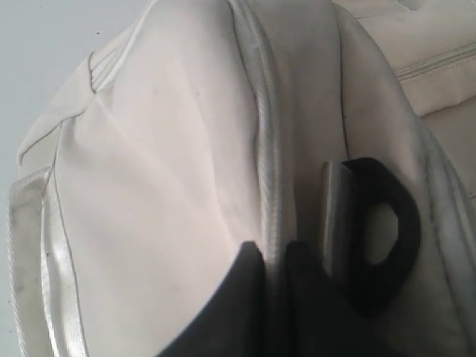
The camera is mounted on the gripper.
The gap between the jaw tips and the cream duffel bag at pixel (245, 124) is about 4.3 cm.
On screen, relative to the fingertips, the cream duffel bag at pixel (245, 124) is higher.
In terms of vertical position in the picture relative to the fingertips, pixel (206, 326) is further down.
